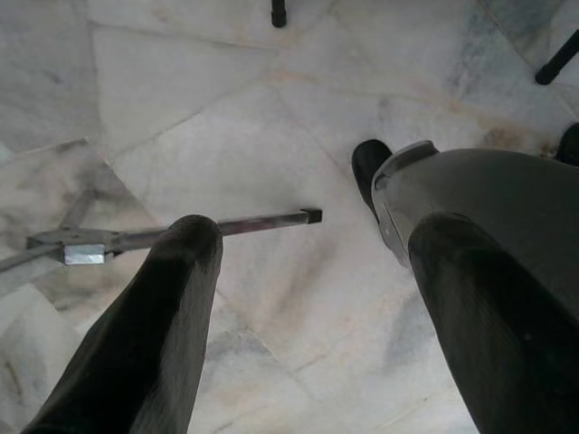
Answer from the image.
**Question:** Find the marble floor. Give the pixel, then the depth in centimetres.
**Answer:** <226, 108>, 60.1 cm

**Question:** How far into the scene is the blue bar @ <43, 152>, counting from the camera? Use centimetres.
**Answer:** I can't see the blue bar here.

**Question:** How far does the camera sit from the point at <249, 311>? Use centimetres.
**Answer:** Depth: 66.2 cm.

